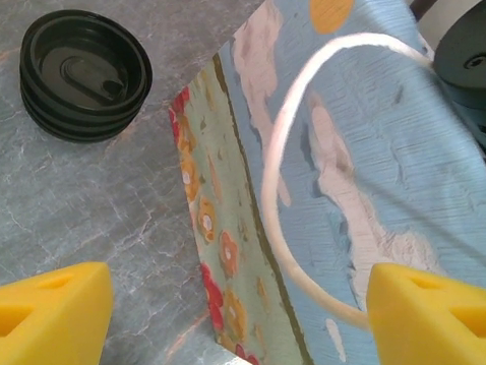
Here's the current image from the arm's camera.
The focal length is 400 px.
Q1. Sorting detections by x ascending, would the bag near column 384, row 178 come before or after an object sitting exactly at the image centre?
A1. after

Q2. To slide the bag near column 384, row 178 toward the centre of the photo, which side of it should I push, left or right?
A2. right

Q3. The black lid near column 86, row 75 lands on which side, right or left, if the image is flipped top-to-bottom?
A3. left

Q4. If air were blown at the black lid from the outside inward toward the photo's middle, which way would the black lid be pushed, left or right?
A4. right

